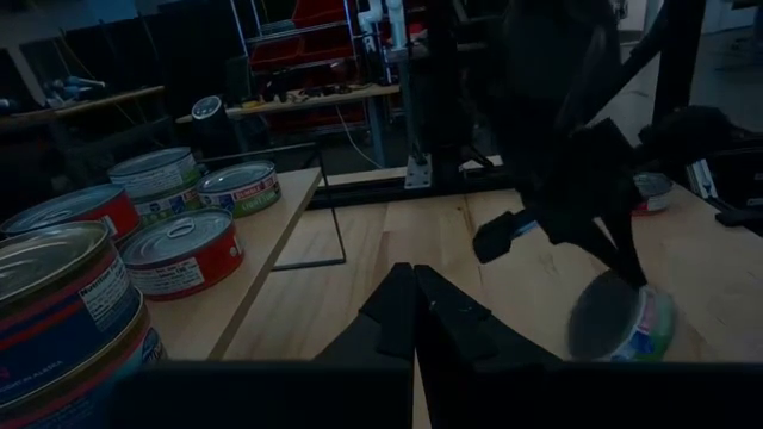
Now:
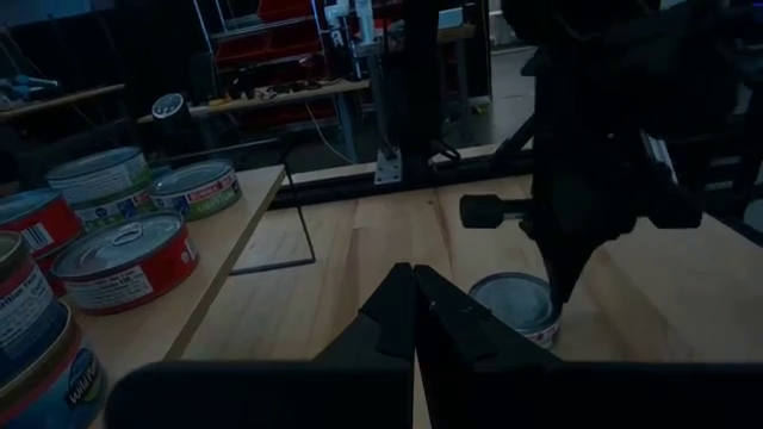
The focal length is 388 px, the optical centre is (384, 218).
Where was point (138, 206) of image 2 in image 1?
[187, 203]
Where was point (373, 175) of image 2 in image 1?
[404, 180]
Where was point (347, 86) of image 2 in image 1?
[377, 90]
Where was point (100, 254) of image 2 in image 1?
[158, 245]
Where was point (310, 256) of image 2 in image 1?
[342, 257]
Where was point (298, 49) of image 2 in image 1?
[330, 54]
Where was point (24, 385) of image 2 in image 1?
[110, 355]
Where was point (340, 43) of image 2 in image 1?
[372, 48]
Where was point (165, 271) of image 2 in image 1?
[215, 263]
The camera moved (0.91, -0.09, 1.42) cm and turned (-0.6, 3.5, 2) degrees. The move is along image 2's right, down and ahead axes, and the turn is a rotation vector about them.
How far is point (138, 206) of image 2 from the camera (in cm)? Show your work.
Match in image 1: (187, 203)
Lens distortion: small
Corrected for the turn = (187, 203) rotated by (0.6, -3.5, -2) degrees = (156, 206)
Shift in x = 156 - 138 = 18 px
Pixels from centre = 156 - 384 = -228 px
Depth = (focal length × move right - pixels from centre × move ahead) / shift = (388 × 0.91 - (-228) × 1.42) / 18 = (353.08 - (-323.76)) / 18 = 676.84 / 18 = 37.6 cm
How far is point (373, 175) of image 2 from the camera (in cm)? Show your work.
Match in image 1: (404, 180)
Lens distortion: small
Corrected for the turn = (404, 180) rotated by (0.6, -3.5, -2) degrees = (379, 176)
Shift in x = 379 - 373 = 6 px, too small to triangulate
Depth by eye ≈ 73.9 cm
